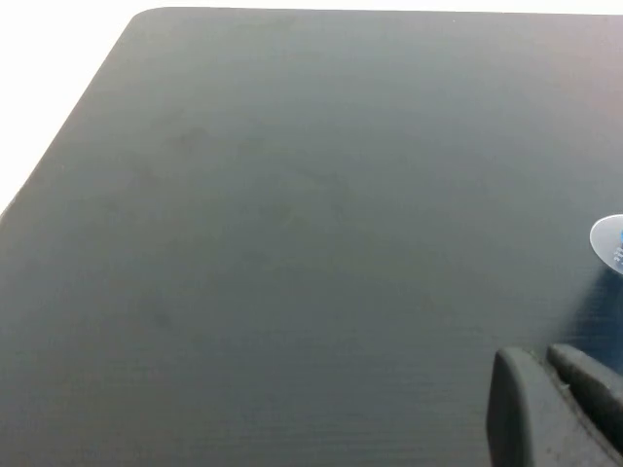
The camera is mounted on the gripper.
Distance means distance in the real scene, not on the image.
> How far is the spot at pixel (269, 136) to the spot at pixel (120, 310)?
Around 16.3 cm.
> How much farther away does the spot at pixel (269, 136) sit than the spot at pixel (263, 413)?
Around 15.9 cm.
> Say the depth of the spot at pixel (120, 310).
Around 25.5 cm.
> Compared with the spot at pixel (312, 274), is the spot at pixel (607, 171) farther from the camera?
Yep.
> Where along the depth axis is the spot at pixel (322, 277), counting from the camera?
Around 27.2 cm.
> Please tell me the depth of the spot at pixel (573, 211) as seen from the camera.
Around 31.7 cm.
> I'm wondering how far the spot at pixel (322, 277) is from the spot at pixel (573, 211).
Around 14.5 cm.
